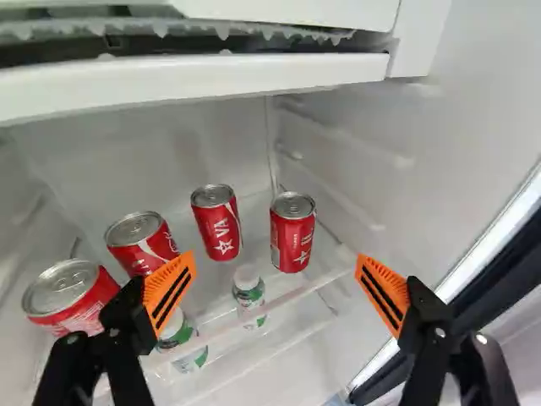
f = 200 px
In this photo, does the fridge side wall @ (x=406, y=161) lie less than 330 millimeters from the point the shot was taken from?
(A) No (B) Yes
(B) Yes
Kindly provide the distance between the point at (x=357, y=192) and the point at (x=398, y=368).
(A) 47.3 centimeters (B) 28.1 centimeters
(B) 28.1 centimeters
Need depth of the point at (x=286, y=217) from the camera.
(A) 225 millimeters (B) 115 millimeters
(A) 225 millimeters
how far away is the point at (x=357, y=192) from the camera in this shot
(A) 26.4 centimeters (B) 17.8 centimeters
(A) 26.4 centimeters
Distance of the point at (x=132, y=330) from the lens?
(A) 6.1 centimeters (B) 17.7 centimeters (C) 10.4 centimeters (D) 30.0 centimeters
(C) 10.4 centimeters
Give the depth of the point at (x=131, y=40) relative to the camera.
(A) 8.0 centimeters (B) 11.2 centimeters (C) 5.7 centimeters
(A) 8.0 centimeters
